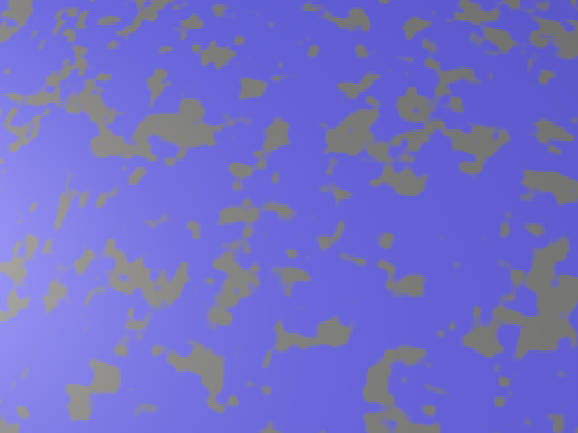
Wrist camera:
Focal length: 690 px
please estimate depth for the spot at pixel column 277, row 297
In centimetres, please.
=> Around 17.2 centimetres.
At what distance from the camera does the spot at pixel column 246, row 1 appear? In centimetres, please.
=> Around 20.8 centimetres.
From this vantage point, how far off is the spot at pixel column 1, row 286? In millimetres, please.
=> Around 185 millimetres.
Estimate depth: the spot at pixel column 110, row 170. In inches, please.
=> Around 7.6 inches.
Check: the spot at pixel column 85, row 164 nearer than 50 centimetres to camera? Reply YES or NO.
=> YES.
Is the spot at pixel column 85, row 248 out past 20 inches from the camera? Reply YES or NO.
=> NO.
